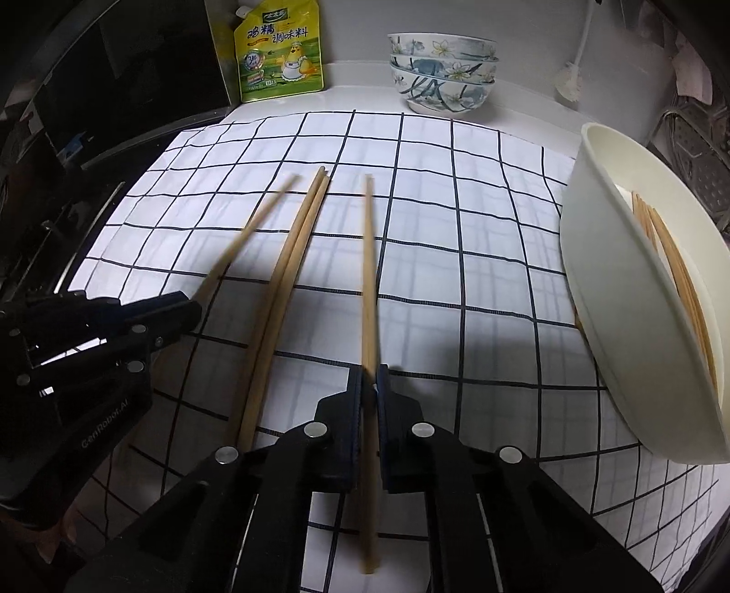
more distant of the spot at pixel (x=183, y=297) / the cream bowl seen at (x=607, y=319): The spot at pixel (x=183, y=297)
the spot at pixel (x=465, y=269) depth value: 15 centimetres
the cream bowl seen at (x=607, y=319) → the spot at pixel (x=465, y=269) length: 9 centimetres
